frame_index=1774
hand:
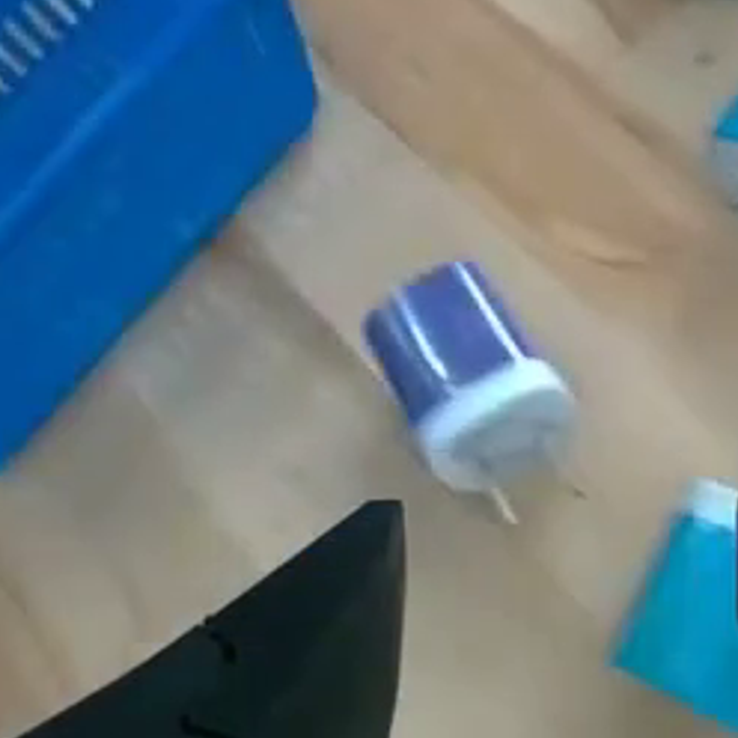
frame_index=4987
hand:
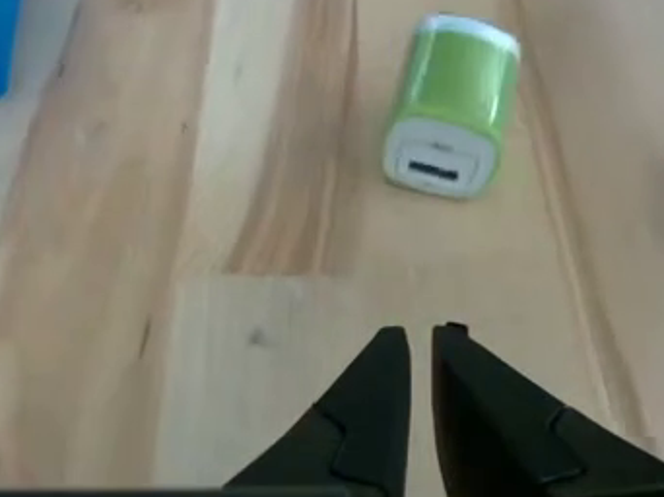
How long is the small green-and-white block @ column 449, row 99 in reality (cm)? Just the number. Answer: 4
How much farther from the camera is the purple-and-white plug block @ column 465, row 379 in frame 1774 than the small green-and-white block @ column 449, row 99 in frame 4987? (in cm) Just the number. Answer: 3
